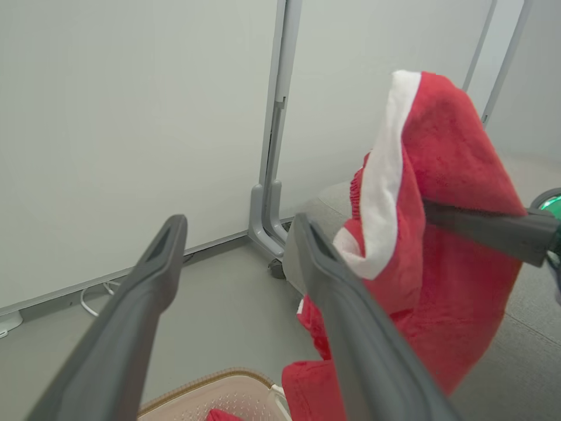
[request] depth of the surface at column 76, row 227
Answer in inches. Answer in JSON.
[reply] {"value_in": 23.0}
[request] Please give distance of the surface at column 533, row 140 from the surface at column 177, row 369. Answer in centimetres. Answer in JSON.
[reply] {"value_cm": 150.9}
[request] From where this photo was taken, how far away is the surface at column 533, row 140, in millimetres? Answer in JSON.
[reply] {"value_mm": 1203}
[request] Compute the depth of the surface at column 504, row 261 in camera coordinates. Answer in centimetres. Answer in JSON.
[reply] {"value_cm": 16.4}
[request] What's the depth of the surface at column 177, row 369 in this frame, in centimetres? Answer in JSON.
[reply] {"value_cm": 58.9}
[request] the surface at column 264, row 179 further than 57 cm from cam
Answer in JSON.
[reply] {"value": true}
